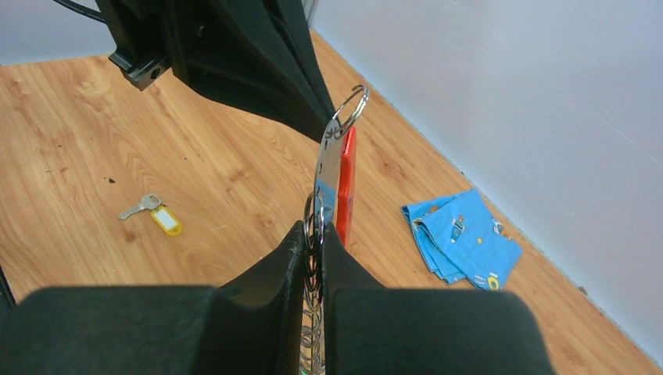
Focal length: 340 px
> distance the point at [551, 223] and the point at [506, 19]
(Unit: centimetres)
38.7 cm
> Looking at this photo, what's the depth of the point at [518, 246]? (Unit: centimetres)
62.3 cm
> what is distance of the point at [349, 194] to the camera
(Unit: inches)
7.5 in
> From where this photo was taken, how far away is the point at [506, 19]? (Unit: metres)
0.579 m
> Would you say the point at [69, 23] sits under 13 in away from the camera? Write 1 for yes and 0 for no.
0
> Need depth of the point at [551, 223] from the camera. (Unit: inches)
25.5 in
